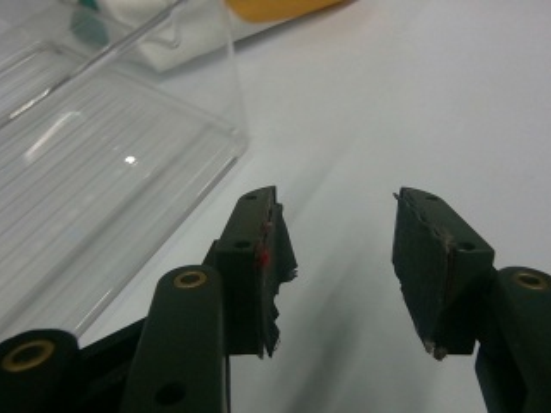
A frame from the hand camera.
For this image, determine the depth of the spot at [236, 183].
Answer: 17.0 centimeters.
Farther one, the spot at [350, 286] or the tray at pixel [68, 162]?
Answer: The tray at pixel [68, 162].
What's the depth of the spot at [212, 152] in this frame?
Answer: 17.9 centimeters.
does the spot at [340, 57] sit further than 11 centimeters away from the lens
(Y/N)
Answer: Y.
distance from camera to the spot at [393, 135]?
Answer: 18.1 centimeters.
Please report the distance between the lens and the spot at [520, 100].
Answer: 18.9 centimeters.
